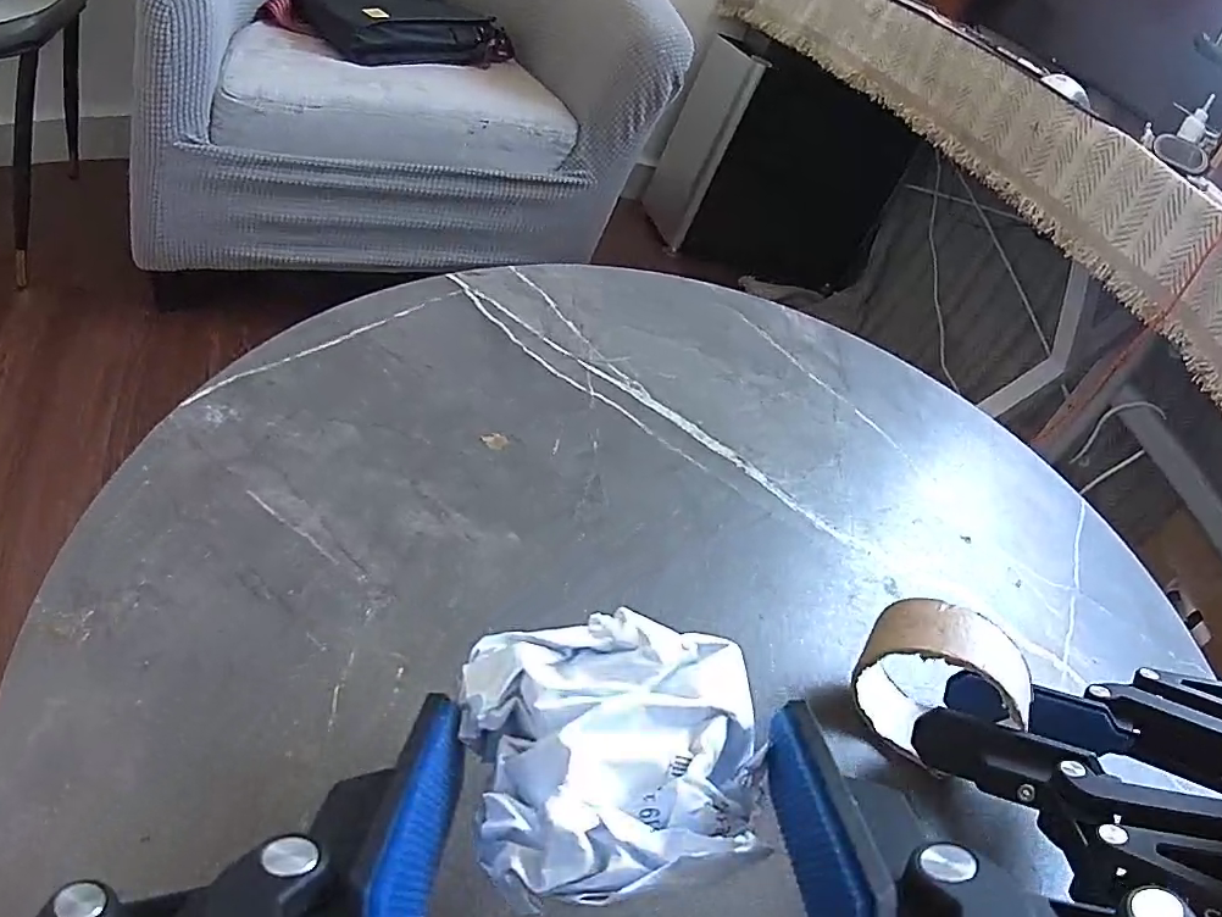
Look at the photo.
- width of the crumpled paper ball (cm): 4.1
